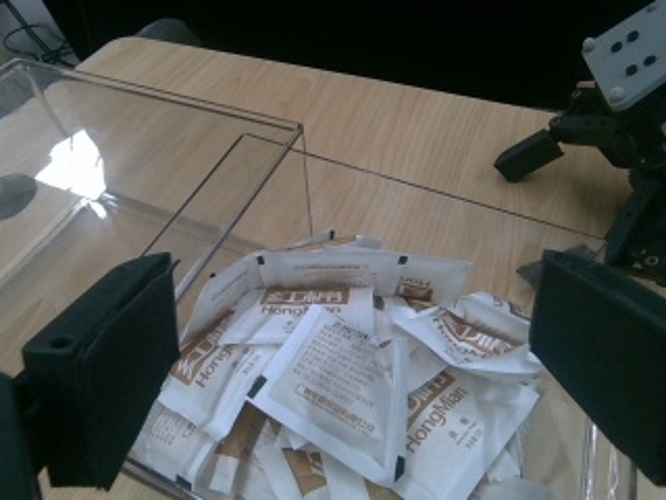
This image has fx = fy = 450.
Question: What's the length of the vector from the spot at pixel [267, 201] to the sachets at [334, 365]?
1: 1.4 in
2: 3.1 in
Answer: 2: 3.1 in

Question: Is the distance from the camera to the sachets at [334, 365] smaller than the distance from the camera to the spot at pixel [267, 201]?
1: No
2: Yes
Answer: 2: Yes

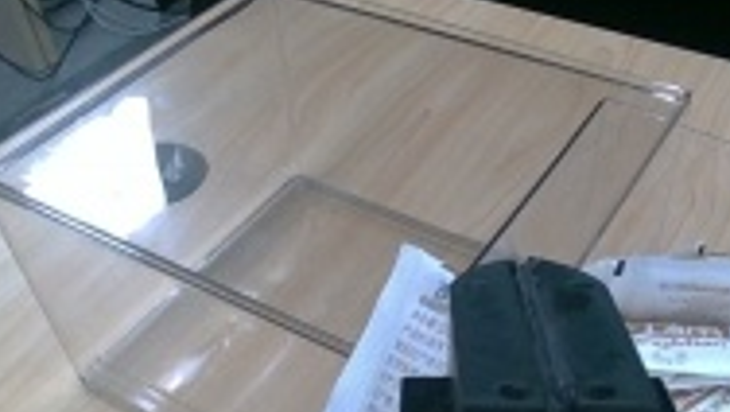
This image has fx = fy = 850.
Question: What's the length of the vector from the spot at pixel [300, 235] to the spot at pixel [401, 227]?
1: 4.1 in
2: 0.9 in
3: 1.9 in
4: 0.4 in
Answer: 3: 1.9 in

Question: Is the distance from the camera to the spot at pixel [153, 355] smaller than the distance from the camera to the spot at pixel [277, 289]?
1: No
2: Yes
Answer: 2: Yes

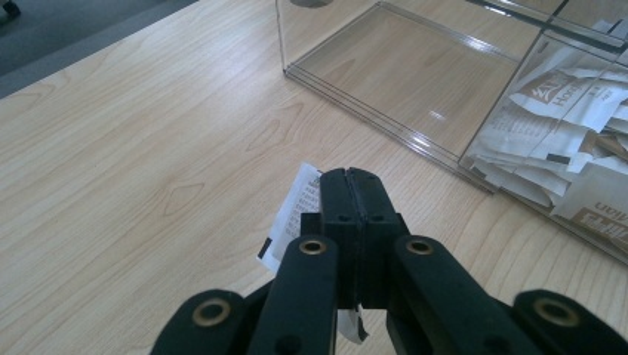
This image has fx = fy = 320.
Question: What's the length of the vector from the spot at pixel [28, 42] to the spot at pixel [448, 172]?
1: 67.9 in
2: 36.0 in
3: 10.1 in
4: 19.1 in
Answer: 1: 67.9 in

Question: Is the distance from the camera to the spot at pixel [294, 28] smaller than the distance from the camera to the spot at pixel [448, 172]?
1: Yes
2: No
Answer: 2: No

